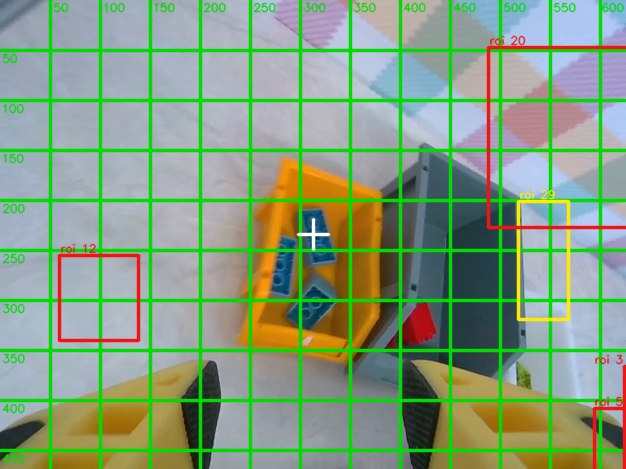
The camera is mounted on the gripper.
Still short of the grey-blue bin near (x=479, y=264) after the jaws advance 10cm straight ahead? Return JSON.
{"result": true}

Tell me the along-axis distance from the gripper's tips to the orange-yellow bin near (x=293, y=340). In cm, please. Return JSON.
{"result_cm": 21.4}

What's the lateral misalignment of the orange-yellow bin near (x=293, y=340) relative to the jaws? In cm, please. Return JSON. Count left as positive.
{"left_cm": 1.3}

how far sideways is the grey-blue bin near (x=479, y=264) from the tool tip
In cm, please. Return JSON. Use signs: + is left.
{"left_cm": -21.4}

